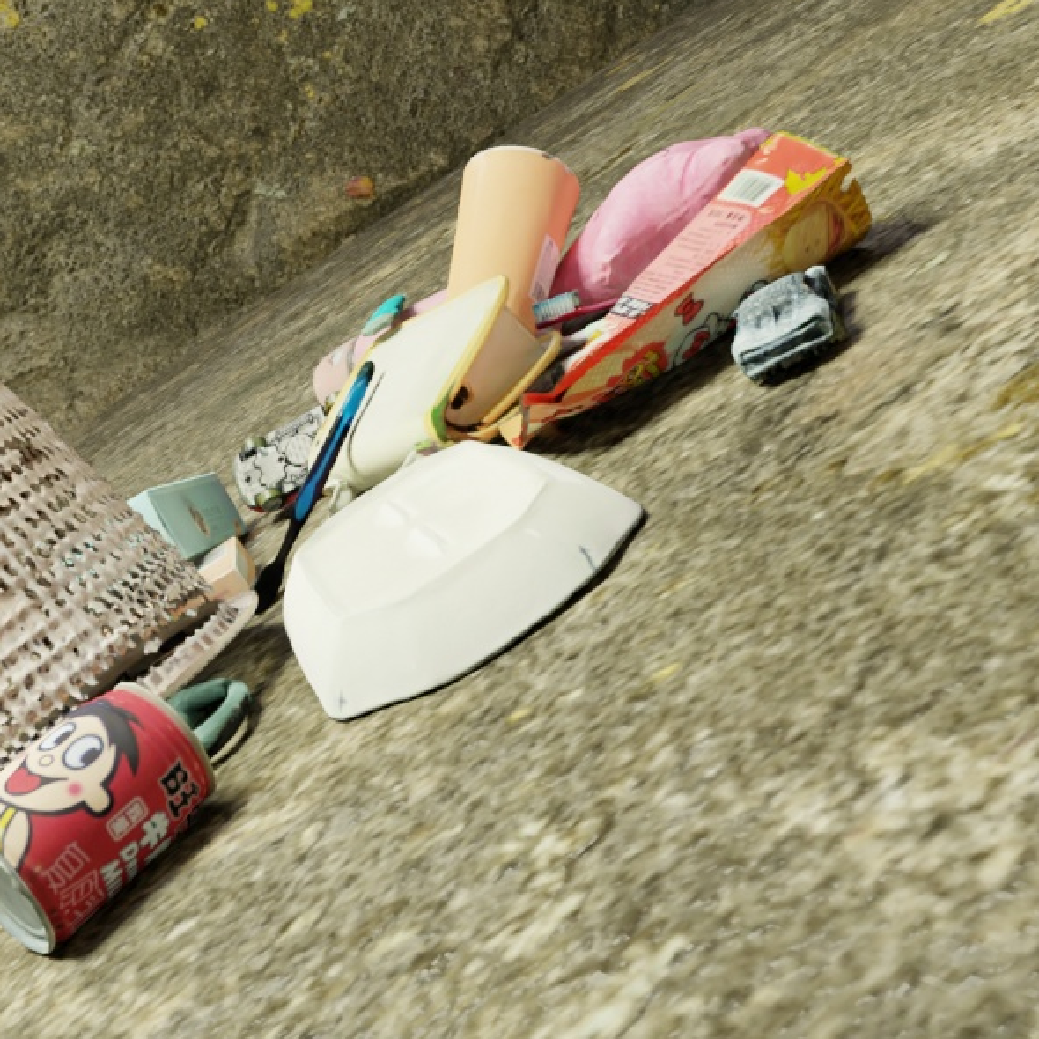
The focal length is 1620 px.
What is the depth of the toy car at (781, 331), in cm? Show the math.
Opposite edges: (730, 347), (839, 303)
Real size ≈ 5.5 cm
Apparent size = √((839 − 730)² + (347 − 303)²) = 118 px
Distance from the camera = focal length × real size ÷ apparent size = 1620 × 5.5 ÷ 118 = 75.5 cm
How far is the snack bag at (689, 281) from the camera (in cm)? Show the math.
Opposite edges: (809, 141), (520, 448)
Real size ≈ 21.9 cm
Apparent size = √((809 − 520)² + (448 − 141)²) = 422 px
Distance from the camera = focal length × real size ÷ apparent size = 1620 × 21.9 ÷ 422 = 84.1 cm
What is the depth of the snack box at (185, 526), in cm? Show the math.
Opposite edges: (152, 487), (250, 591)
Real size ≈ 9.3 cm
Apparent size = √((250 − 152)² + (591 − 487)²) = 143 px
Distance from the camera = focal length × real size ÷ apparent size = 1620 × 9.3 ÷ 143 = 105.4 cm
